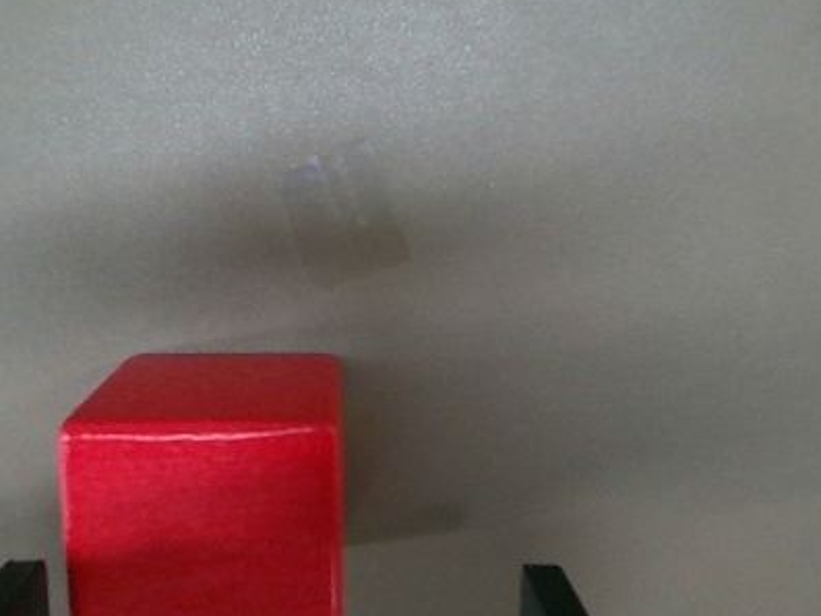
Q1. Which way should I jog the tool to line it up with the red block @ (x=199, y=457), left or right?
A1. Easy: left.

